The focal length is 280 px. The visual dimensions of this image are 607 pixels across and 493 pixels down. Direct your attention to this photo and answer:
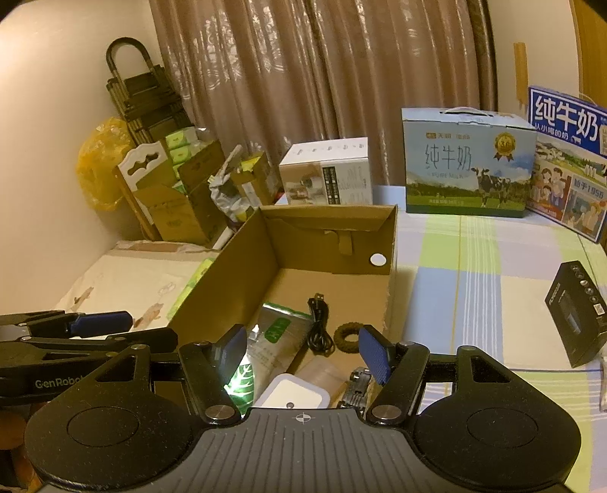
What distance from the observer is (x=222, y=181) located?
1.101 meters

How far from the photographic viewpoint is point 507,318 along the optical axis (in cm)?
32.3

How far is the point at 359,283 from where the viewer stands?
441 millimetres

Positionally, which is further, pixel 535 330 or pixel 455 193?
pixel 455 193

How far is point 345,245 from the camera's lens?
42.1 centimetres

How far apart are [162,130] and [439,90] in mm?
1613

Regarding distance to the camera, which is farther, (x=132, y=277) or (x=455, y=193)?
(x=132, y=277)

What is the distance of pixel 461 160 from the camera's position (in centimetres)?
44.6

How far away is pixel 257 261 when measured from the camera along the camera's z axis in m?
0.435

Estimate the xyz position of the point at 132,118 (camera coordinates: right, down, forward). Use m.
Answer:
(-0.998, -0.847, 1.283)

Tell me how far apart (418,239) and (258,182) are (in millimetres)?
764

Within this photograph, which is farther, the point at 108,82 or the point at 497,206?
the point at 108,82

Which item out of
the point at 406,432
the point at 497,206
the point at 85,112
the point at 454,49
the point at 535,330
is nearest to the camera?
the point at 406,432

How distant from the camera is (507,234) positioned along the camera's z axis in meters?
0.447

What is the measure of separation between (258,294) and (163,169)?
44.33 inches

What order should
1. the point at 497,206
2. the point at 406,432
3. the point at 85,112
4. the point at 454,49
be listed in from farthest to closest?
the point at 85,112
the point at 454,49
the point at 497,206
the point at 406,432

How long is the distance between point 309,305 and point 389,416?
35.5 cm

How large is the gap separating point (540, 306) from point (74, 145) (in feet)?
6.171

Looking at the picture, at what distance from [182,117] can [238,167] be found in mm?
944

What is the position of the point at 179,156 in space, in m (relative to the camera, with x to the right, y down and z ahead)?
(-0.624, -0.540, 1.270)

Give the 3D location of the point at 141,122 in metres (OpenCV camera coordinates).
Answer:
(-0.969, -0.840, 1.349)

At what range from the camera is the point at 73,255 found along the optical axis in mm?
1170

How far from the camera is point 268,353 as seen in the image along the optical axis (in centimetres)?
31.8
